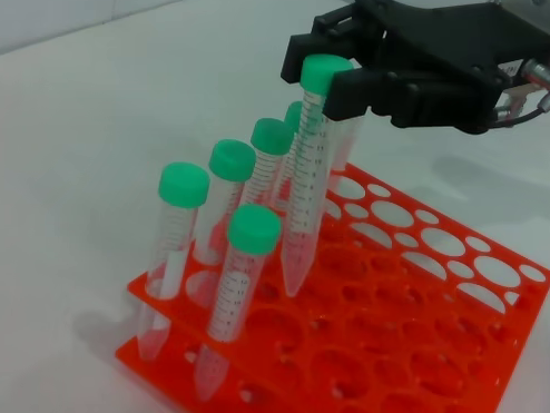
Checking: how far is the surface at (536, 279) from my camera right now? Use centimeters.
About 46.9 centimetres

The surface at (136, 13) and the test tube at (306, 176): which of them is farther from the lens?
The surface at (136, 13)

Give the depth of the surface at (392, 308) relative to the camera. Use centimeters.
About 38.1 centimetres

